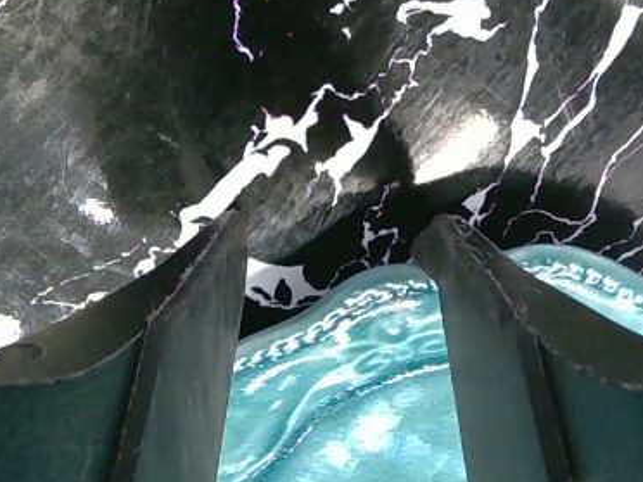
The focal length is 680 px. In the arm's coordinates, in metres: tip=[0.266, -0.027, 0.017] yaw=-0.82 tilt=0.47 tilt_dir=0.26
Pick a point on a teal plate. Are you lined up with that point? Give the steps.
Teal plate: pixel (341, 456)
Where the gripper would land: (334, 210)
Offset right in the picture ≈ -0.001 m
Offset up in the picture ≈ -0.069 m
Picture right, in the arm's axes = (cos(yaw), sin(yaw)) = (cos(-0.82), sin(-0.82)) = (0.682, -0.731)
Picture up, in the arm's axes = (-sin(yaw), cos(yaw)) = (0.731, 0.682)
Move = offset right * picture right + offset up * picture up = -0.001 * (0.682, -0.731) + (-0.069) * (0.731, 0.682) = (-0.051, -0.046) m
New position = tip + move = (0.266, -0.027) + (-0.051, -0.046) = (0.215, -0.073) m
Distance to move = sqrt((-0.051)^2 + (-0.046)^2) = 0.069 m
Lined up (within 0.02 m)? 0.069 >= 0.02, so no
